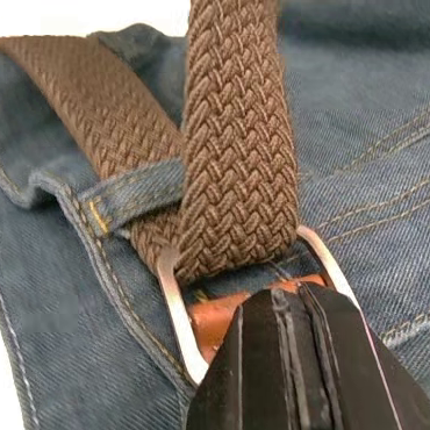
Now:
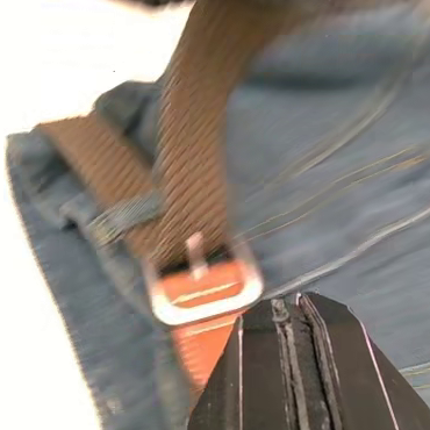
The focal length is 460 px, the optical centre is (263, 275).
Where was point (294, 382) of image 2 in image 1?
on the gripper
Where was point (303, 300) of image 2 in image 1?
on the gripper
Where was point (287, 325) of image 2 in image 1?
on the gripper
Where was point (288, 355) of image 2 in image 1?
on the gripper
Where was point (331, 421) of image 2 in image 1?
on the gripper
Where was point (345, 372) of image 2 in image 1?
on the gripper
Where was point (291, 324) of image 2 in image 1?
on the gripper
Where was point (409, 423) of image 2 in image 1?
on the gripper
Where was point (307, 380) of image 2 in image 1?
on the gripper
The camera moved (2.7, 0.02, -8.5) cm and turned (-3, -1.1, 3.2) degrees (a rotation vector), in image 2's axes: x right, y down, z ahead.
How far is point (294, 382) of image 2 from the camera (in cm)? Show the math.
Match in image 1: it moves with the camera, so can't triangulate
Depth by eye ≈ 6.5 cm
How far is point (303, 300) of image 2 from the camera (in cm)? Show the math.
Match in image 1: it moves with the camera, so can't triangulate
Depth by eye ≈ 8.2 cm
